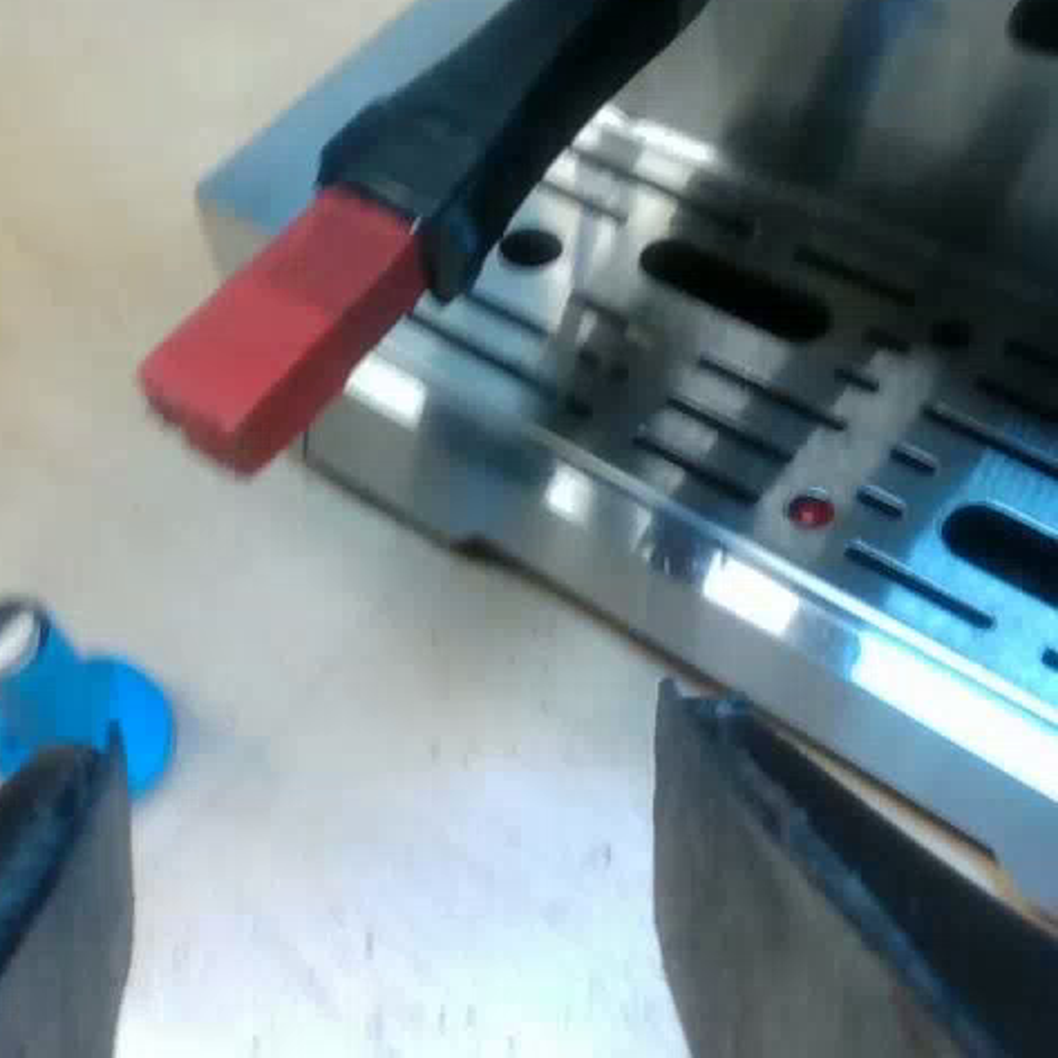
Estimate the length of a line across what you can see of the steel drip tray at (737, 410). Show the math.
True size ≈ 13.4 cm
Edges: (689, 661), (937, 249)
Size in the image = √((937 − 689)² + (661 − 249)²) = 481 px
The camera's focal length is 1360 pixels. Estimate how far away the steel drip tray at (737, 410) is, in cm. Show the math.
Depth = focal length × true size ÷ size in the image = 1360 × 13.4 ÷ 481 = 37.9 cm
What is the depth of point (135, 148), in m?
0.533
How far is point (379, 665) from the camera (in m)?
0.393
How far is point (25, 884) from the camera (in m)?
0.089
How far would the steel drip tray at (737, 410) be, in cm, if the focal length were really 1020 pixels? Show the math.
Depth = focal length × true size ÷ size in the image = 1020 × 13.4 ÷ 481 = 28.4 cm
